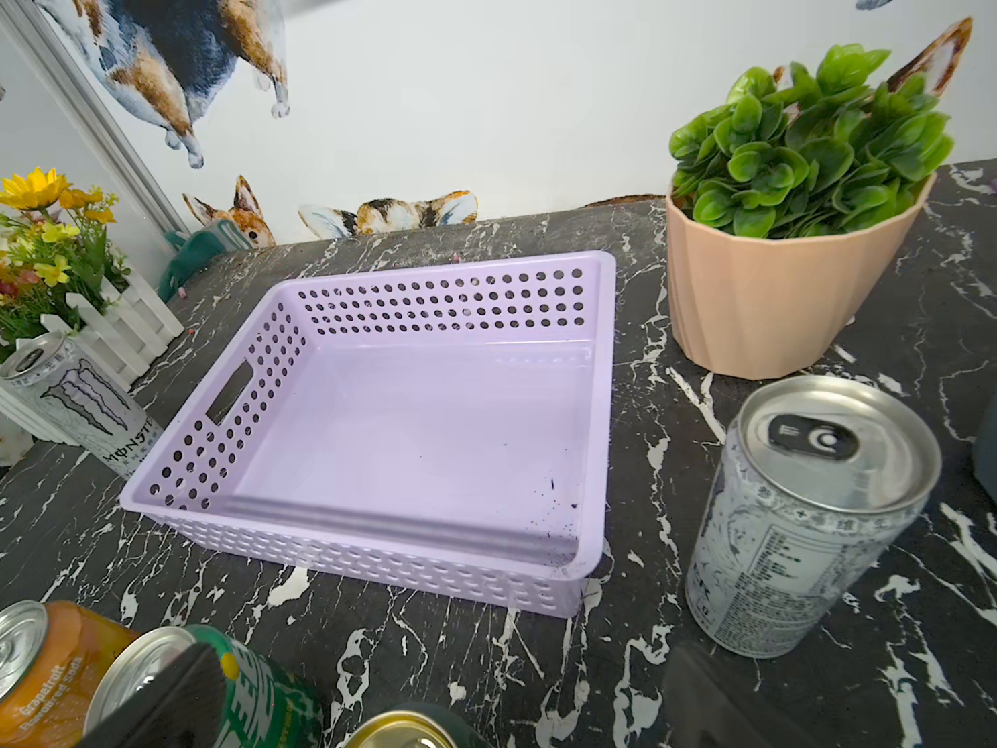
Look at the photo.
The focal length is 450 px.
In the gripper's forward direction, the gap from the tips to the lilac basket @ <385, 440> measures 292 millimeters.
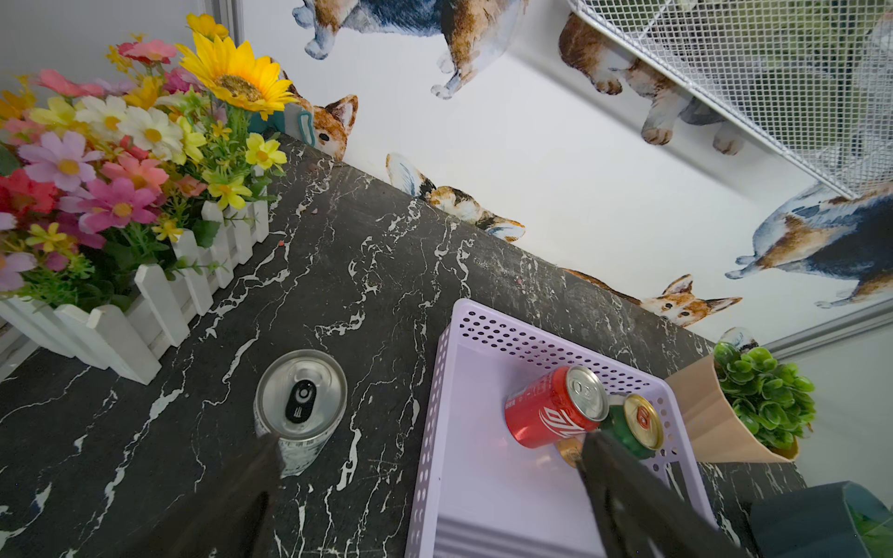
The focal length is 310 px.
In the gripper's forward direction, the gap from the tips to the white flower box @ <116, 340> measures 118 millimeters.
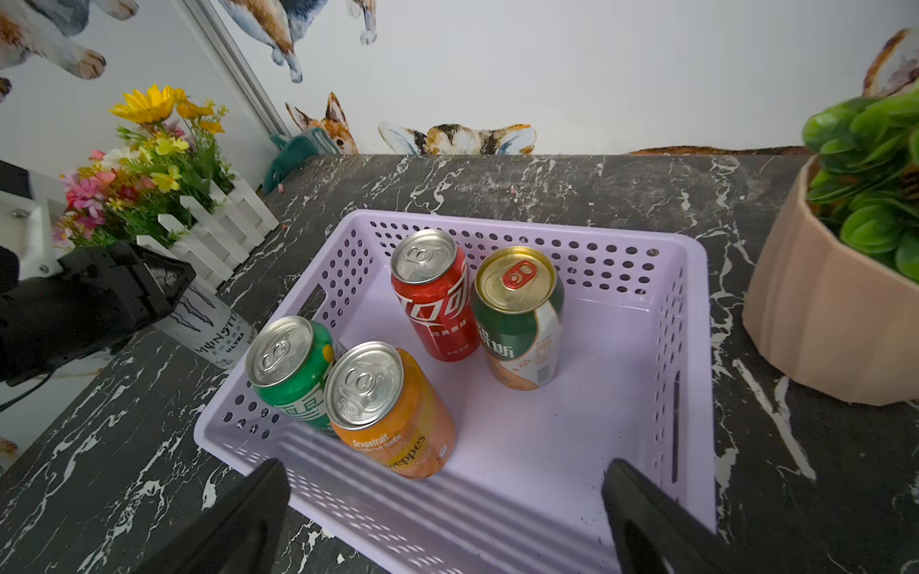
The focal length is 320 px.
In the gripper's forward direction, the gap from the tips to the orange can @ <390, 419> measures 75 millimeters.
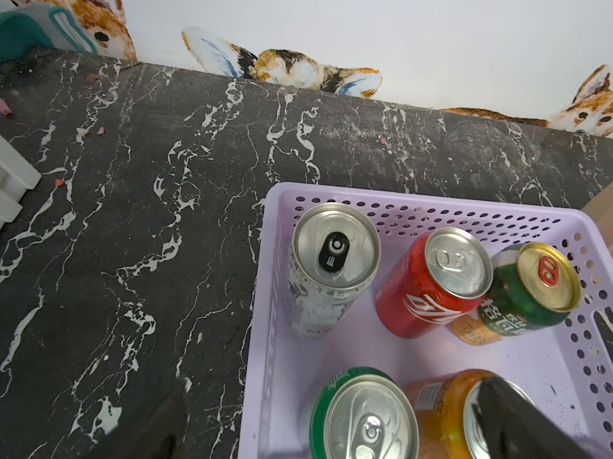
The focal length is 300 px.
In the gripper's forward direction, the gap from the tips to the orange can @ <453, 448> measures 41 millimeters.
